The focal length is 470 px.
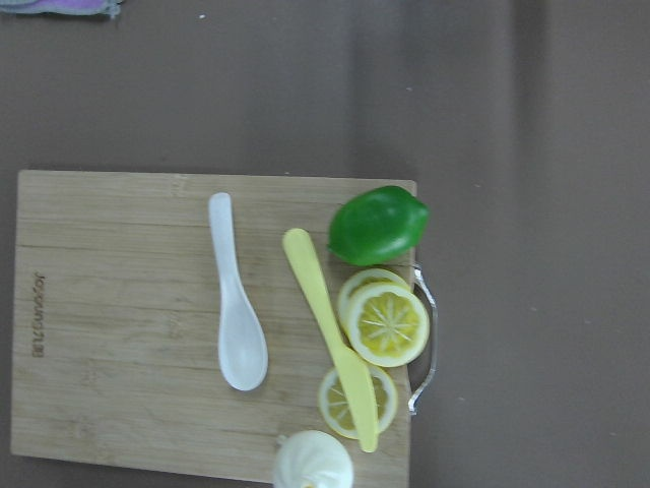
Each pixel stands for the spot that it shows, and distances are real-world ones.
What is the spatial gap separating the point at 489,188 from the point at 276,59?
19.9 centimetres

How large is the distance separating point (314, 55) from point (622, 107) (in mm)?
239

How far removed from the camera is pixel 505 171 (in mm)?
361

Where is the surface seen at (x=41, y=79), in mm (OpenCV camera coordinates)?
(-249, -142, 408)

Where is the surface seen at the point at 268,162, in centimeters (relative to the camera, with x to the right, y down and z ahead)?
(-4.7, -6.6, 38.3)

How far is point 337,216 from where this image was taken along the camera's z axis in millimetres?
324

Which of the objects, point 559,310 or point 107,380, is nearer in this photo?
point 559,310

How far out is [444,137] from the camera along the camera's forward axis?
1.203 ft

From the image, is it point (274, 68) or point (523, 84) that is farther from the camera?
point (274, 68)

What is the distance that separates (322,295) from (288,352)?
5.3 centimetres

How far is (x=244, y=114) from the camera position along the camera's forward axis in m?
0.386

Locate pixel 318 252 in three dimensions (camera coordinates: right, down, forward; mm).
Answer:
(-6, 8, 360)

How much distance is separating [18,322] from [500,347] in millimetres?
392

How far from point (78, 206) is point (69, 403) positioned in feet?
0.530

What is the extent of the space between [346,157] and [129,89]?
195 millimetres

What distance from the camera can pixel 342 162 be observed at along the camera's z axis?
37.6 cm

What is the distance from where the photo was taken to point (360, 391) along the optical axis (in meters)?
0.348

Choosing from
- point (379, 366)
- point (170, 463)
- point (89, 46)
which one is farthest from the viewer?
point (89, 46)

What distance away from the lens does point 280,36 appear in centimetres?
38.3

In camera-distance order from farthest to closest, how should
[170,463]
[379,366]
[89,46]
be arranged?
1. [89,46]
2. [170,463]
3. [379,366]

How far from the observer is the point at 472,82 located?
14.34 inches

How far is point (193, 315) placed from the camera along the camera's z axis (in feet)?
1.223
